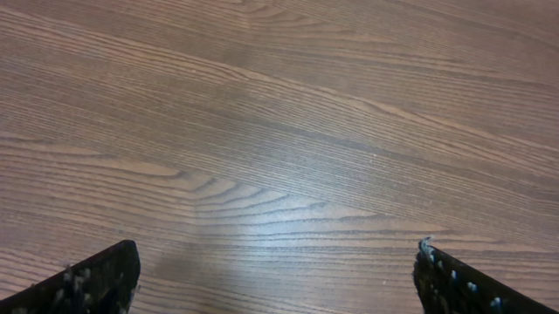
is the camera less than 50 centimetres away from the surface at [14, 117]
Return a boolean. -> true
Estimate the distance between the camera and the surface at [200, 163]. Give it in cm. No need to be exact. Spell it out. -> thirty-five centimetres
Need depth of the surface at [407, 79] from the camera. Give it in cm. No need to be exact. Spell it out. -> forty-four centimetres
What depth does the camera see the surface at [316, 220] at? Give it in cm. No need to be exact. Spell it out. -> thirty-five centimetres
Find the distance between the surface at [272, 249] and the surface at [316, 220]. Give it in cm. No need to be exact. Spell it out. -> seven centimetres
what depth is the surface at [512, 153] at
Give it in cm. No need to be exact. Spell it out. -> forty-three centimetres
